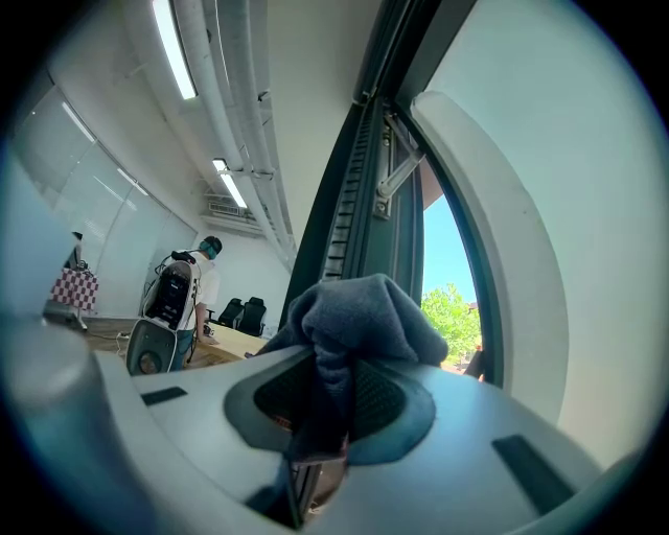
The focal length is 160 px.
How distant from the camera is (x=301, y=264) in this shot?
15.1cm

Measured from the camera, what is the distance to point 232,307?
10.586 feet

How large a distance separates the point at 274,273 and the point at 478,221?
3872 mm

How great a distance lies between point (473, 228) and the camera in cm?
16.5

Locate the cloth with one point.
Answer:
(361,319)

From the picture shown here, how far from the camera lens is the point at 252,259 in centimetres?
365.0

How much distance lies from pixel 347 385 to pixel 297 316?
5.9cm

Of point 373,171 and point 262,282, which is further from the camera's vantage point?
point 262,282

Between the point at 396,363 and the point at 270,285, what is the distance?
3862 mm

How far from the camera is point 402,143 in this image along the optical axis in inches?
8.39

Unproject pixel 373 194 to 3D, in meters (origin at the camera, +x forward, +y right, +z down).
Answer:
(0.164, 0.041, -0.082)

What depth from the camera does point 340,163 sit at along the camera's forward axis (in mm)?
191

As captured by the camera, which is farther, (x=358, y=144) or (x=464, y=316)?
(x=464, y=316)

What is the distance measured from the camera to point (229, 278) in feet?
11.40

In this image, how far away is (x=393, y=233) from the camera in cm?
16.8

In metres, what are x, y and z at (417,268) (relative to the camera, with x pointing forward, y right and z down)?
(0.173, 0.095, -0.001)

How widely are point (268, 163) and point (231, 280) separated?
3546 mm

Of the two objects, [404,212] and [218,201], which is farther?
[218,201]
